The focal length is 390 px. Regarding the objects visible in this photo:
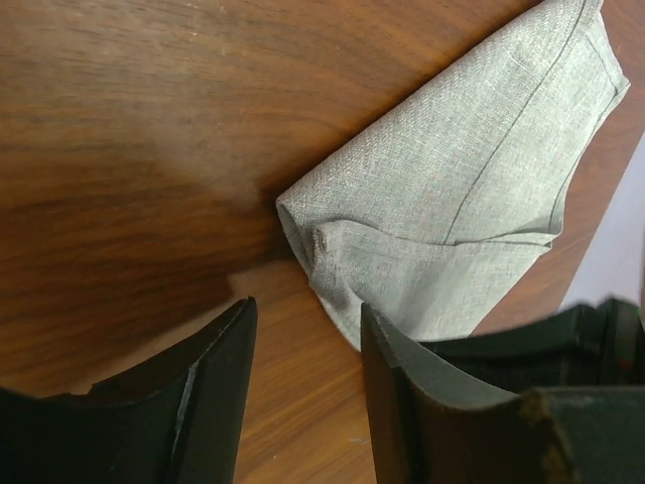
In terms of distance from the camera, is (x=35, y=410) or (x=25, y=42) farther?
(x=25, y=42)

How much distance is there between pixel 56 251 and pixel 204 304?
0.177 ft

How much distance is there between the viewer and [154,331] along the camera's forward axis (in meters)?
0.14

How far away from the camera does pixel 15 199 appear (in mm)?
96

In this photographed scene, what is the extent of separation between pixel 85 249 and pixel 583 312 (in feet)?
0.58

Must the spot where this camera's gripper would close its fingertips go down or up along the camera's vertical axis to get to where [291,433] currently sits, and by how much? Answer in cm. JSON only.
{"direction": "down", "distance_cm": 8.6}

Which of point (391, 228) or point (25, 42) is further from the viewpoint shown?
point (391, 228)

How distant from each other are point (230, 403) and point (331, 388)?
0.483 ft

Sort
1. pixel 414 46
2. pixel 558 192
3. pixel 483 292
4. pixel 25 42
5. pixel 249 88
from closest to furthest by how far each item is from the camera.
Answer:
pixel 25 42 → pixel 249 88 → pixel 414 46 → pixel 483 292 → pixel 558 192

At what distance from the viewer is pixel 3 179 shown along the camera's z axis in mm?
93

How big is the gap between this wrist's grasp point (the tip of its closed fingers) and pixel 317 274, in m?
0.02

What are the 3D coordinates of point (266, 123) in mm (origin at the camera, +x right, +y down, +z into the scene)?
(-21, -42, 135)

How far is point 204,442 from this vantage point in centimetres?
7.9

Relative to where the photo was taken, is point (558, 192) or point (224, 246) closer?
point (224, 246)

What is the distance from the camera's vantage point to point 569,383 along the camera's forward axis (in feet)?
0.46

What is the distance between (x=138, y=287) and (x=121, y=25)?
0.08 metres

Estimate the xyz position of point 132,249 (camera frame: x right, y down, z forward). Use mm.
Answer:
(-61, 1, 121)

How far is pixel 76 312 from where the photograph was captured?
0.384 feet

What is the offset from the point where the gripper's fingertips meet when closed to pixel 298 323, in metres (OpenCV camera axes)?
(-0.007, 0.014, 0.044)

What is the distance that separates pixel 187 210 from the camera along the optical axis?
12.8cm

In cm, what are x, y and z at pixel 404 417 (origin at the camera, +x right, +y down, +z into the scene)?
(1.3, 2.9, 6.5)

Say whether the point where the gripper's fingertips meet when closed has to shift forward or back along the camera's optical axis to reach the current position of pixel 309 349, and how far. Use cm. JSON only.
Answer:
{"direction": "forward", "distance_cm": 5.9}

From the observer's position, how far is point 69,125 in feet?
0.32

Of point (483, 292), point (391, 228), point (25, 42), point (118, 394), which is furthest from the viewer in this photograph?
point (483, 292)

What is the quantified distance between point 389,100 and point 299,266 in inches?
3.27

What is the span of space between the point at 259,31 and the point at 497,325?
401 mm

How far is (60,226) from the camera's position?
10.5cm
